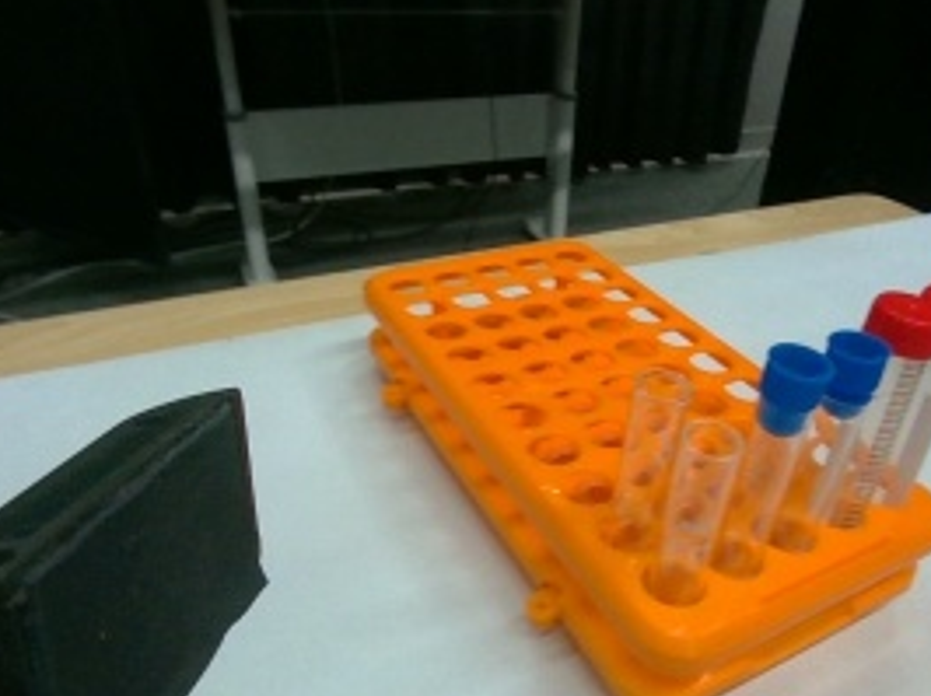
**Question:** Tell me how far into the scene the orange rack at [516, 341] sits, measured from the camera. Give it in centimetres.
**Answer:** 32.6cm

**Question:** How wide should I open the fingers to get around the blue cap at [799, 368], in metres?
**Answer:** 0.014m

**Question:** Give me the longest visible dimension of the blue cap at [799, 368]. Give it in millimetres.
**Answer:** 23mm

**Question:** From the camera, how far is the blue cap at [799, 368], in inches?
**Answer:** 7.4in

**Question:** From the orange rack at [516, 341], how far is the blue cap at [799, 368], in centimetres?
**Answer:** 15.8cm

